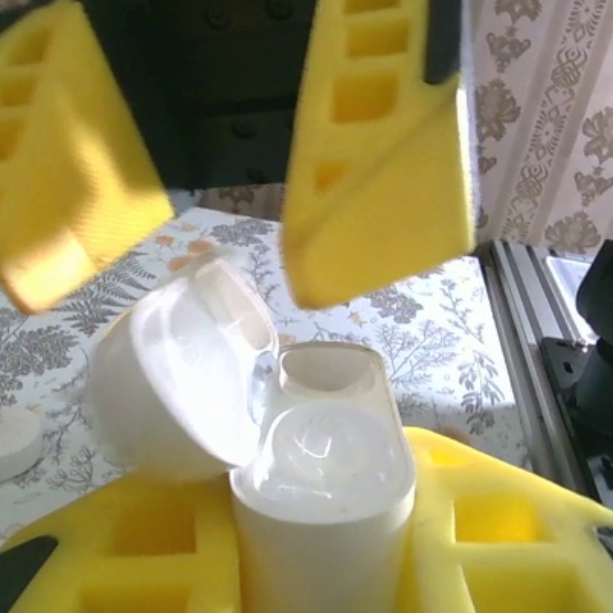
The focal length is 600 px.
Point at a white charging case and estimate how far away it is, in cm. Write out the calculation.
Position in the image: (319, 484)
Edge pixels: (150, 294), (397, 579)
Size in pixels = √((397 − 150)² + (579 − 294)²) = 377 px
Physical size ≈ 4.1 cm
Distance from the camera = focal length × physical size ÷ size in pixels = 600 × 4.1 ÷ 377 = 6.5 cm
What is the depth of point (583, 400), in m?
0.453
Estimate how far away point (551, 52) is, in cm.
63.8
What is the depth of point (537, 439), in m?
0.443
